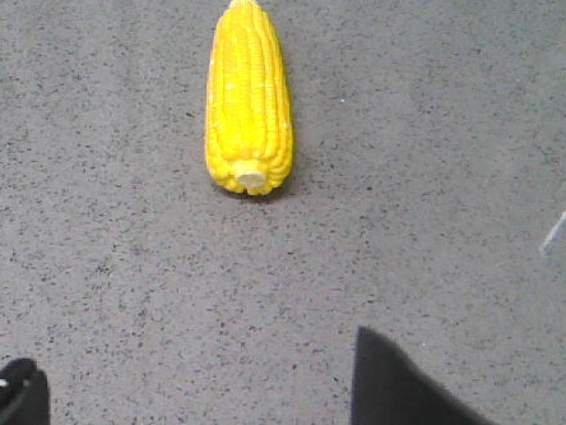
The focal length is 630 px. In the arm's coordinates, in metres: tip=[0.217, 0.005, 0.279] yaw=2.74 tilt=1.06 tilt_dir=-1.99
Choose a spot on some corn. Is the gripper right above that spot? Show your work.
Corn: pixel (249, 128)
Where the gripper would land: below the picture
Gap right in the picture ≈ 0.030 m
Gap up in the picture ≈ 0.217 m
Picture right, in the arm's axes = (cos(yaw), sin(yaw)) = (cos(2.74), sin(2.74)) = (-0.920, 0.391)
Picture up, in the arm's axes = (-sin(yaw), cos(yaw)) = (-0.391, -0.920)
Move = gap right × picture right + gap up × picture up = 0.030 × (-0.920, 0.391) + 0.217 × (-0.391, -0.920) = (-0.112, -0.188) m
New position = tip + move = (0.217, 0.005) + (-0.112, -0.188) = (0.105, -0.183) m
Distance to move = √((-0.112)² + (-0.188)²) = 0.219 m
Lined up (within 0.02 m)? 0.219 ≥ 0.02, so no
